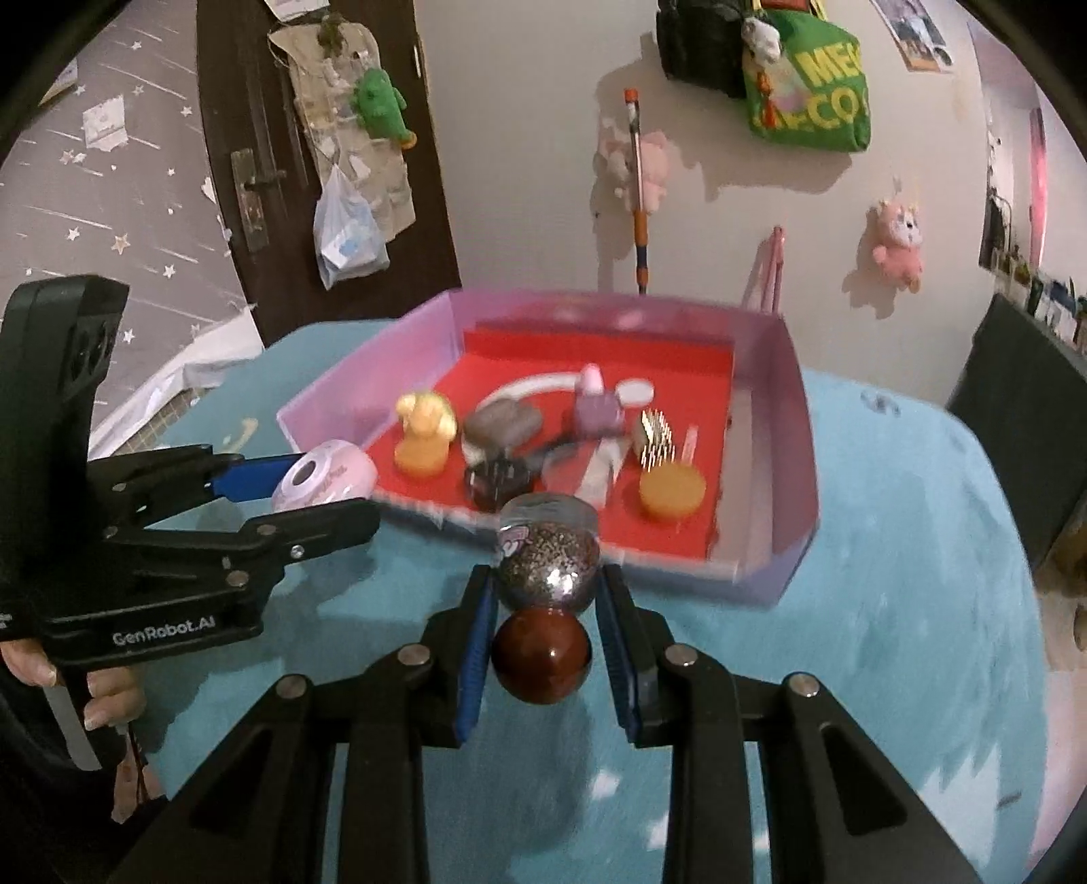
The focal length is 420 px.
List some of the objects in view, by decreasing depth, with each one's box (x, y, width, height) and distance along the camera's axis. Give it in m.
1. pink plush toy: [599, 131, 70, 83], 0.860 m
2. purple toy figurine: [573, 364, 51, 75], 0.282 m
3. yellow toy figurine: [394, 391, 64, 88], 0.275 m
4. gold hair claw clip: [633, 409, 43, 62], 0.246 m
5. pink box: [277, 290, 542, 317], 0.222 m

